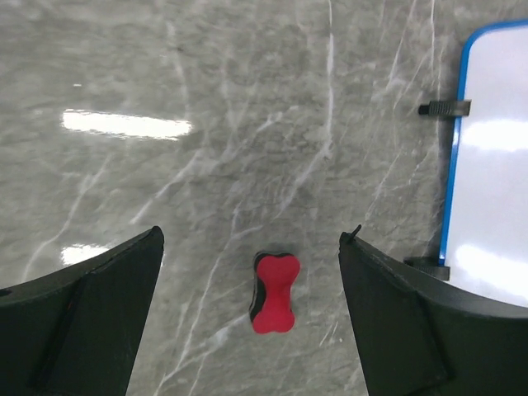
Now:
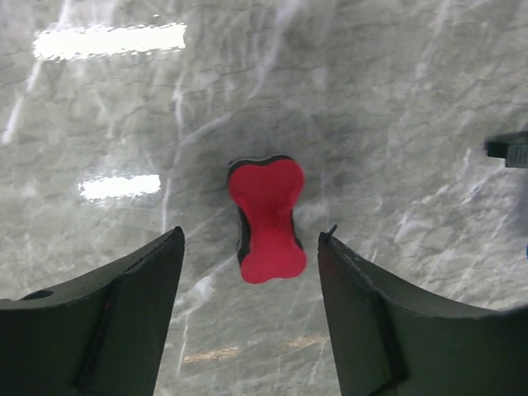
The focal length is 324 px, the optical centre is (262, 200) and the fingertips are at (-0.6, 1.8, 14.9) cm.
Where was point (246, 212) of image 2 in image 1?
[265, 284]
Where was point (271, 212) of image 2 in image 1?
[278, 286]
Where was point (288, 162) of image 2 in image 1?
[292, 257]
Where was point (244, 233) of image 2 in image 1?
[258, 298]
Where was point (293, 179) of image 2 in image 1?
[294, 268]
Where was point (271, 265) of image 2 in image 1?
[273, 320]
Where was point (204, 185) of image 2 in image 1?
[238, 264]
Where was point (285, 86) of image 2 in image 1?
[294, 214]
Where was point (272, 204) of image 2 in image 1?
[280, 282]
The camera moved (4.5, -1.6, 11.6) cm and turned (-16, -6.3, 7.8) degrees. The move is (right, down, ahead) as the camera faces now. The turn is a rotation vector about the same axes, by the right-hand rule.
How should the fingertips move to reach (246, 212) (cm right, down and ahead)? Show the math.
Match in image 1: (265, 284)
Lens distortion: small
Corrected for the turn = (265, 284) rotated by (16, 6.3, -7.8) degrees = (305, 189)
Parallax in x = 305 - 246 = 59 px
Pixels from centre = 305 - 262 = 43 px
Depth = (focal length * move right - pixels from centre * move ahead) / parallax = (324 * 4.5 - 43 * 11.6) / 59 = (1458 - 498.8) / 59 = 959.2 / 59 = 16.3 cm
Right of the camera = (x - centre x) * depth / focal length = (246 - 262) * 16.3 / 324 = -0.8 cm
Down from the camera = (y - centre y) * depth / focal length = (212 - 200) * 16.3 / 324 = 0.6 cm
From the fingertips = (right, down, depth) - fingertips = (-0.8, 0.6, 16.3) - (-0.6, 1.8, 14.9) = (-0.2, -1.2, 1.4) cm
Is that point where the fingertips would close? no
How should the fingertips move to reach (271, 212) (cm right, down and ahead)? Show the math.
Match in image 1: (278, 286)
Lens distortion: small
Corrected for the turn = (278, 286) rotated by (16, 6.3, -7.8) degrees = (318, 189)
Parallax in x = 318 - 271 = 47 px
Pixels from centre = 318 - 262 = 56 px
Depth = (focal length * move right - pixels from centre * move ahead) / parallax = (324 * 4.5 - 56 * 11.6) / 47 = (1458 - 649.6) / 47 = 808.4 / 47 = 17.2 cm
Right of the camera = (x - centre x) * depth / focal length = (271 - 262) * 17.2 / 324 = 0.5 cm
Down from the camera = (y - centre y) * depth / focal length = (212 - 200) * 17.2 / 324 = 0.6 cm
From the fingertips = (right, down, depth) - fingertips = (0.5, 0.6, 17.2) - (-0.6, 1.8, 14.9) = (1.1, -1.2, 2.3) cm
Is that point where the fingertips would close? no
